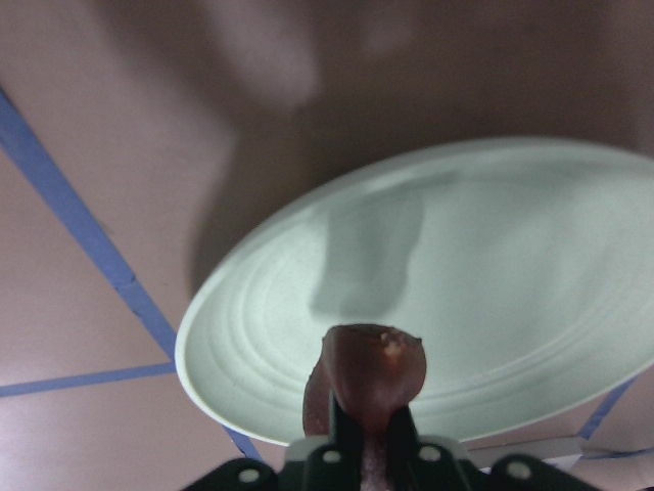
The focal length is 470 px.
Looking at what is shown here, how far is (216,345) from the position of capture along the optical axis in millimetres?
183

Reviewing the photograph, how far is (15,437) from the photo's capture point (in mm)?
259

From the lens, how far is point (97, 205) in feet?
0.462

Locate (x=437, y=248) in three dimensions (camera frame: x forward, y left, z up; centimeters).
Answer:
(16.7, -3.8, 0.0)

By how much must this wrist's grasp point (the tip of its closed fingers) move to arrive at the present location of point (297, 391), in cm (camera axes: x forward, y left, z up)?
(7.2, 2.8, -1.3)

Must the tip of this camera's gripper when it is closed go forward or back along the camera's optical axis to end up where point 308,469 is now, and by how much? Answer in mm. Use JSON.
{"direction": "back", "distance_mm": 51}

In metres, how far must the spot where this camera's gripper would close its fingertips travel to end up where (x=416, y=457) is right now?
0.050

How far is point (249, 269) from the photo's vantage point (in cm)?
15.8

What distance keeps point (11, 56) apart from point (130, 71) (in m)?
0.025

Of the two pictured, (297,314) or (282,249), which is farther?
(297,314)

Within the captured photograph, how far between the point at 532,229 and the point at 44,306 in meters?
0.178

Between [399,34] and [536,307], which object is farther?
[536,307]

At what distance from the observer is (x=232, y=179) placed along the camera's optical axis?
0.138 meters

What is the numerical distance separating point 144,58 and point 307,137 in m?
0.044

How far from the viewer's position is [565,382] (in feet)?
0.761

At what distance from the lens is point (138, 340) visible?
0.650 feet

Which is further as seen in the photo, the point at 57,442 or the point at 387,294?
the point at 57,442

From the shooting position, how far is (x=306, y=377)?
0.750ft

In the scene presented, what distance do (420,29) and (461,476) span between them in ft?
0.336

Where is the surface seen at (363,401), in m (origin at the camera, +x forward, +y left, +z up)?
(0.130, -0.009, -0.042)

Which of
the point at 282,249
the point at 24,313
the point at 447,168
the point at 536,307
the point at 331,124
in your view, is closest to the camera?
the point at 447,168

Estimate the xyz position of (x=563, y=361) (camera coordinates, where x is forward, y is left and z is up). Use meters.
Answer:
(0.229, -0.113, -0.055)

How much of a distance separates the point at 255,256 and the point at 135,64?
2.58 inches

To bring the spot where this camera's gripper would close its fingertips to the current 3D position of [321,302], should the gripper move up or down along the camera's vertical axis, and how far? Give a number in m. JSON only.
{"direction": "up", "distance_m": 0.036}

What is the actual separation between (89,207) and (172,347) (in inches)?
3.35

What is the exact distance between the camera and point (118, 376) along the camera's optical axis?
0.220 meters

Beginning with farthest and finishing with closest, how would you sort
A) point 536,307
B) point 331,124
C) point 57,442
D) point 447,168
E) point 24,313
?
point 57,442
point 536,307
point 24,313
point 331,124
point 447,168
